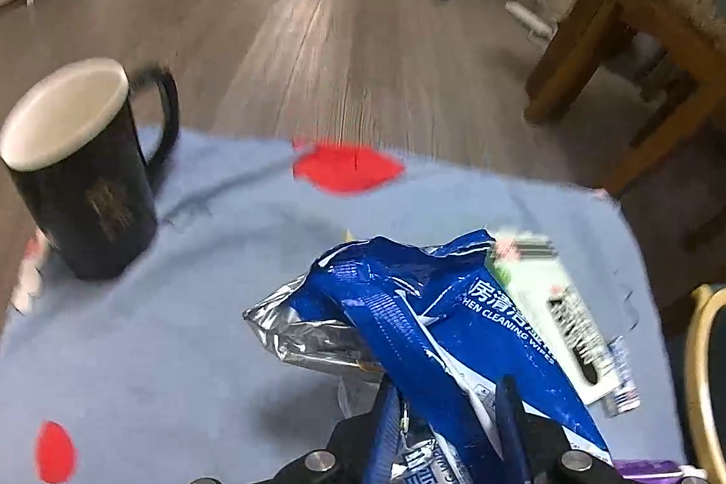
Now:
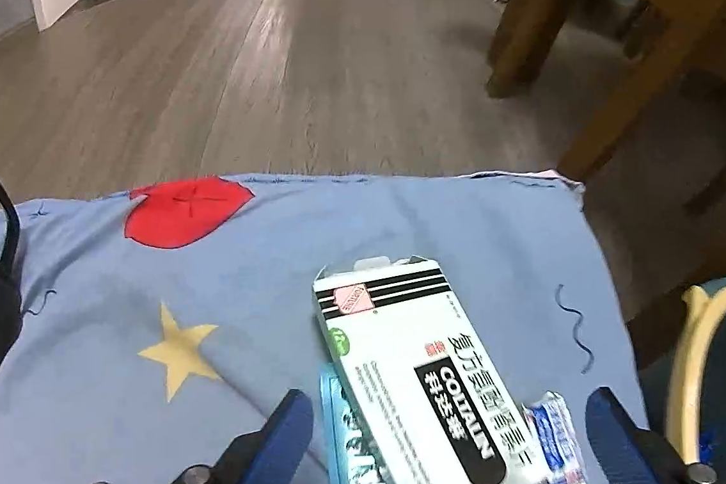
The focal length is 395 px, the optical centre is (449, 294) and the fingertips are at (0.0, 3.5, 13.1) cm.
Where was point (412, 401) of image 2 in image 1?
[547, 320]
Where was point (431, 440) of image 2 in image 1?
[559, 345]
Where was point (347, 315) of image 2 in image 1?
[504, 260]
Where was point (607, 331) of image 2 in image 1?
[645, 307]
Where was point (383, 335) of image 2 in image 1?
[527, 276]
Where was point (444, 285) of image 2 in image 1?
[555, 253]
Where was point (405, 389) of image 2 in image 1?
[543, 312]
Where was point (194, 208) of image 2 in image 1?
[359, 167]
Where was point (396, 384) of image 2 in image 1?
[537, 308]
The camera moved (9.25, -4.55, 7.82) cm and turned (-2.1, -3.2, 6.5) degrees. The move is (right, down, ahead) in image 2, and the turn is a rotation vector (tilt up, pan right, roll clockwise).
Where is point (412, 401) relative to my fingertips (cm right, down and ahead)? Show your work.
In image 1: (547, 320)
Lens distortion: small
With the camera's turn undone = (547, 320) rotated by (2.1, 3.2, -6.5) degrees = (572, 293)
Shift in x = 572 - 412 = 160 px
Pixels from centre = 572 - 449 = 123 px
Depth = (focal length * move right - pixels from centre * move ahead) / shift = (395 * 9.25 - 123 * 7.82) / 160 = (3653.75 - 961.86) / 160 = 2691.89 / 160 = 16.8 cm
Right of the camera: about -1.6 cm
Down from the camera: about 4.7 cm
Offset = (right, down, depth) - fingertips = (-1.6, 4.7, 16.8) - (0.0, 3.5, 13.1) = (-1.6, 1.2, 3.7) cm
Would closing now pinch that exact spot? no
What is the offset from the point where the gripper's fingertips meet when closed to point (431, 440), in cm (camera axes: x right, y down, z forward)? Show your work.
In image 1: (559, 345)
Lens distortion: small
With the camera's turn undone = (559, 345) rotated by (2.1, 3.2, -6.5) degrees = (587, 317)
Shift in x = 587 - 431 = 156 px
Pixels from centre = 587 - 449 = 138 px
Depth = (focal length * move right - pixels from centre * move ahead) / shift = (395 * 9.25 - 138 * 7.82) / 156 = (3653.75 - 1079.16) / 156 = 2574.59 / 156 = 16.5 cm
Right of the camera: about -0.8 cm
Down from the camera: about 6.4 cm
Offset = (right, down, depth) - fingertips = (-0.8, 6.4, 16.5) - (0.0, 3.5, 13.1) = (-0.8, 2.9, 3.4) cm
Would closing now pinch that exact spot? no
